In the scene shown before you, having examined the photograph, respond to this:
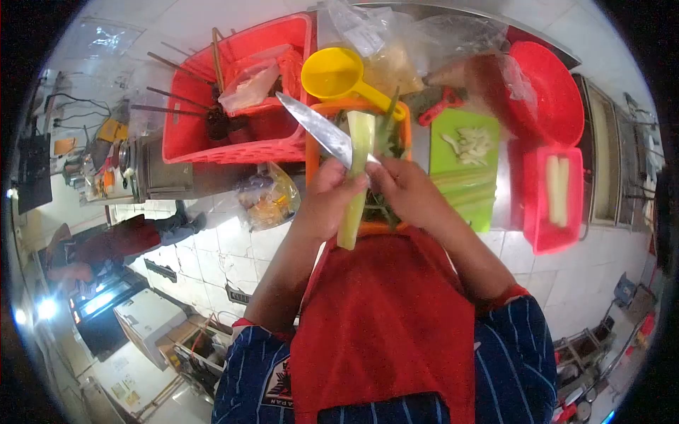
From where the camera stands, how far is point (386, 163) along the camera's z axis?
0.957 ft

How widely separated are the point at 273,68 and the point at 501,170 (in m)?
0.79

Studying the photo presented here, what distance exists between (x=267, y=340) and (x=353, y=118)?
362 mm

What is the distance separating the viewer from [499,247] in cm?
127.2

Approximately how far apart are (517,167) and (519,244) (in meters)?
1.23

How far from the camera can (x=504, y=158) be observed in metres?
0.46

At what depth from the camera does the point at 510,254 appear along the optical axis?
126.0 cm

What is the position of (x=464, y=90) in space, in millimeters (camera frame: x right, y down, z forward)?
(343, -360, 446)

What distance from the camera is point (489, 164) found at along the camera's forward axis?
470mm

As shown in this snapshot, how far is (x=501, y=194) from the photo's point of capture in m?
0.47

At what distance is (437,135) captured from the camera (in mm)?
483

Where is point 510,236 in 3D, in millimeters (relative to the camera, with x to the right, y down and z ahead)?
(1277, 117, 1259)

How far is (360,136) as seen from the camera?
0.889 feet

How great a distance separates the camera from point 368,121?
0.878 ft

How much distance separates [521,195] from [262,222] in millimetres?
1139

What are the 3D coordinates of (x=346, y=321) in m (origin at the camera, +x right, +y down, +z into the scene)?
(0.007, 0.120, 0.238)
